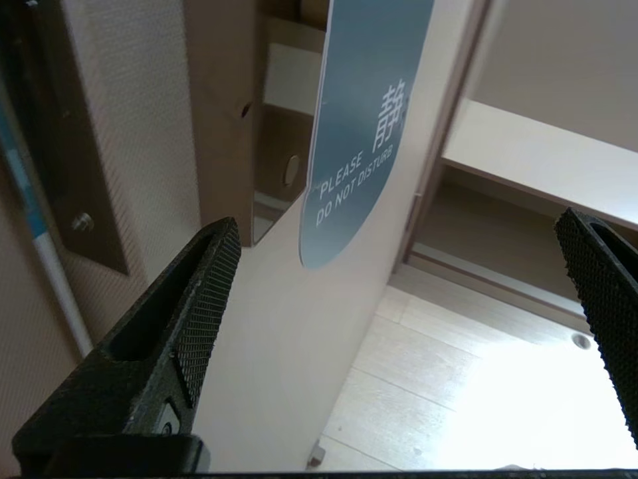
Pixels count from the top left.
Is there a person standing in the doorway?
No, there is nobody in the doorway.
Which has more distance from the camera: the spot at pixel (509, 303) or the spot at pixel (375, 40)?
spot at pixel (509, 303)
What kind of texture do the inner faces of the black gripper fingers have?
Rough and finely ridged
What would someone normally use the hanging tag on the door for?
It is used to let others know that the person inside wants to be left undisturbed.
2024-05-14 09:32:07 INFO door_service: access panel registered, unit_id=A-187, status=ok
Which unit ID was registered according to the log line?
The registered unit ID is A-187.
